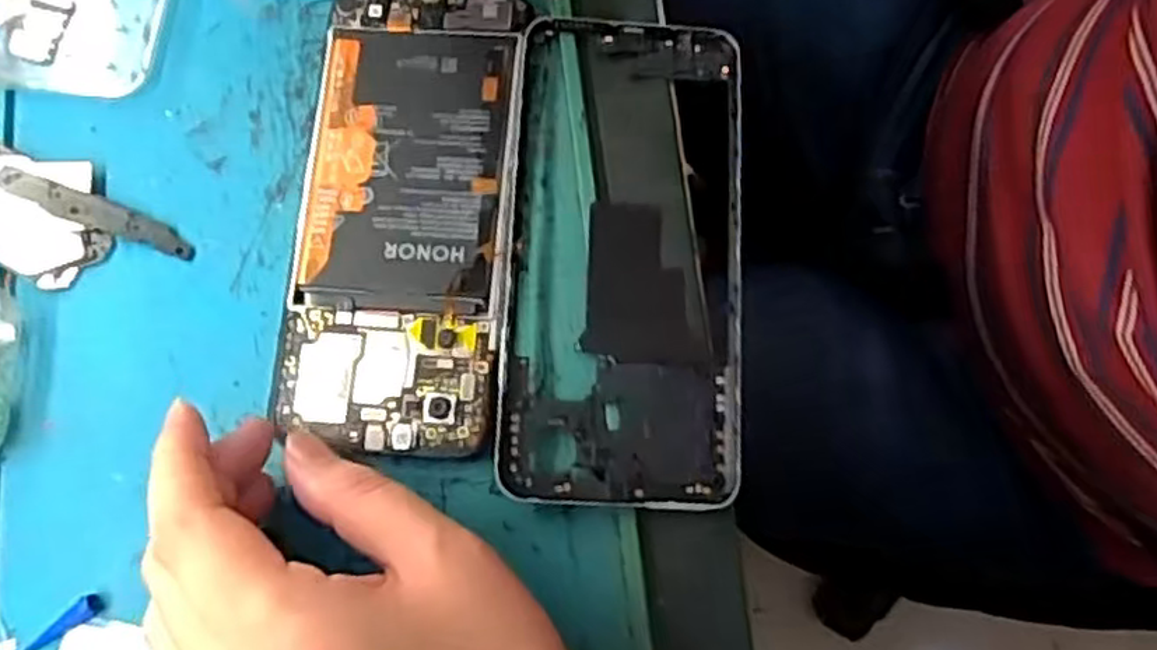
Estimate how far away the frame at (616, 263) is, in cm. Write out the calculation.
Opposite edges: (625, 21), (609, 504)
Physical span ≈ 16.3 cm
Apparent span = √((625 − 609)² + (504 − 21)²) = 483 px
Focal length ≈ 870 px
Depth = focal length × physical span / apparent span = 870 × 16.3 / 483 = 29.4 cm
